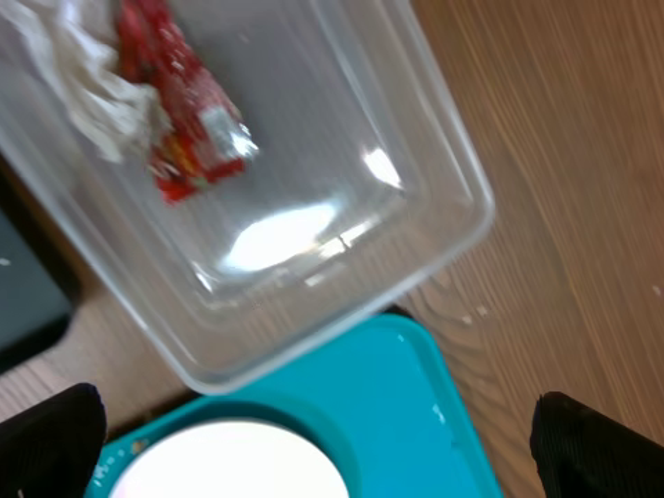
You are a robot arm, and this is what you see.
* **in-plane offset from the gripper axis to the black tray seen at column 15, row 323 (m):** left by 0.21, then down by 0.11
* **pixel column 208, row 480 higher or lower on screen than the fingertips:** lower
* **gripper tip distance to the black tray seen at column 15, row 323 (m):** 0.30
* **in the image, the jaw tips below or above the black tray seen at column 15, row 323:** below
